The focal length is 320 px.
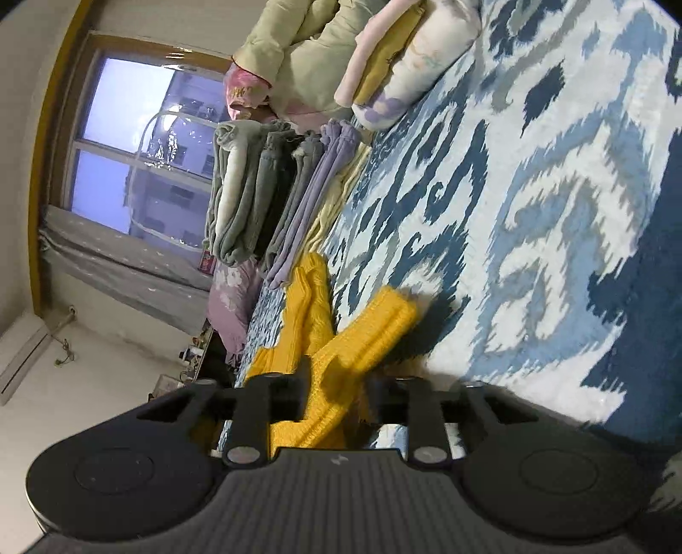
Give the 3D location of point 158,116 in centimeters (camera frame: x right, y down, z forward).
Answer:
(-112.4, -108.3, 154.6)

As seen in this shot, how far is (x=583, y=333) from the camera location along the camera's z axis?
0.069 metres

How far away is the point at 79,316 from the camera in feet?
6.876

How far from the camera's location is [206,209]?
1.829m

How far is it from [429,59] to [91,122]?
7.943 ft

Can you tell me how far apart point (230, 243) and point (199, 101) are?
1616mm

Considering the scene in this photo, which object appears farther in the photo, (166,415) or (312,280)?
(312,280)

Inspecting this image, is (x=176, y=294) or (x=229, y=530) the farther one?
(x=176, y=294)

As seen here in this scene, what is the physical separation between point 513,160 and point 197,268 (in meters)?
2.096

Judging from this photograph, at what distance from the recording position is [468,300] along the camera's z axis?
0.127 metres

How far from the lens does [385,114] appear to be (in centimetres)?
33.0

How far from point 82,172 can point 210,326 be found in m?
1.540

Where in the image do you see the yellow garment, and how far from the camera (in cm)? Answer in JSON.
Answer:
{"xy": [341, 354], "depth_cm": 14.3}

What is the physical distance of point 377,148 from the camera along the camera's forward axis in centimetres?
37.6

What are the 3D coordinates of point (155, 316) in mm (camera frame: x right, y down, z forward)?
(-1326, 207, 2040)

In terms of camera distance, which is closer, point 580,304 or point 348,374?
point 580,304

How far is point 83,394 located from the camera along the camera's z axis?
169.6cm

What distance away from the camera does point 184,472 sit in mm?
47
